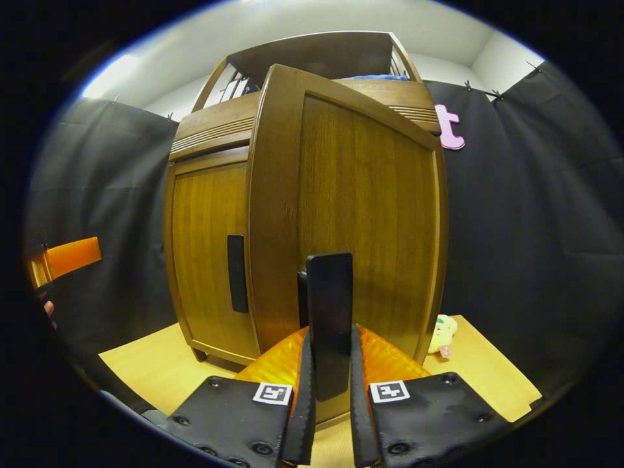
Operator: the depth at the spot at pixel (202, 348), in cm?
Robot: 30.6 cm
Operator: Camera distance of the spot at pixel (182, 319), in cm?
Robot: 31.2 cm
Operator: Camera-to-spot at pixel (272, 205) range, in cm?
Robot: 12.0 cm
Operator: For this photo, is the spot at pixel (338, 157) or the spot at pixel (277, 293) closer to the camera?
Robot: the spot at pixel (277, 293)
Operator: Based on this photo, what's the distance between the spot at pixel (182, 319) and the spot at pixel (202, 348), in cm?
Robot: 7.3 cm
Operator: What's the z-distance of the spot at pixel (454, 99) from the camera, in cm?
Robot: 52.6 cm
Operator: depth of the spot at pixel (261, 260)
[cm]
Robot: 11.7 cm
